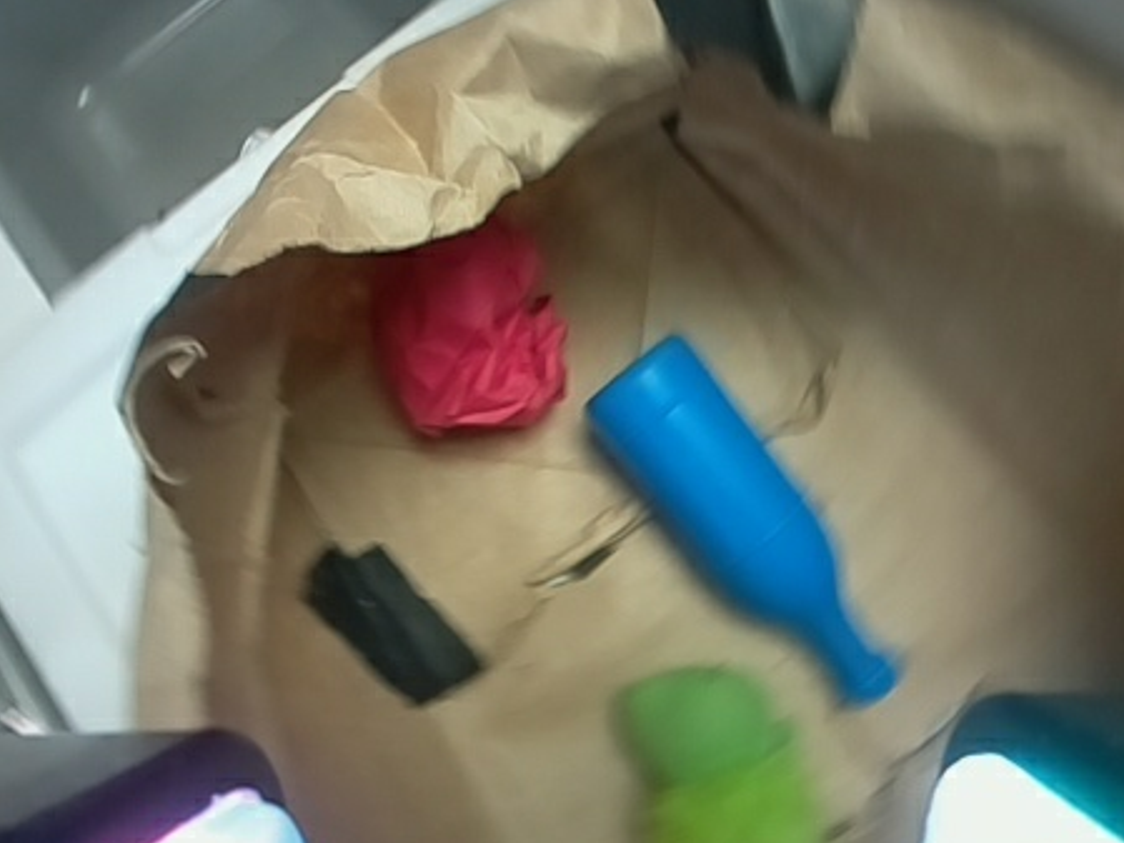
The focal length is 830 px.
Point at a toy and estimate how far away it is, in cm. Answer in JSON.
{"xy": [722, 814], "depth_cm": 20.1}
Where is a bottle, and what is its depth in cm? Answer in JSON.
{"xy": [737, 514], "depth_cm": 21.3}
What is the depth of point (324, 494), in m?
0.248
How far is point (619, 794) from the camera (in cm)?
23.2
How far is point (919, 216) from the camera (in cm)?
22.1
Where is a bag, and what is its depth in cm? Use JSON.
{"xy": [1117, 356], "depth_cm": 19.3}
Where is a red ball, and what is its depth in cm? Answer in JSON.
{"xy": [469, 331], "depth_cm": 20.6}
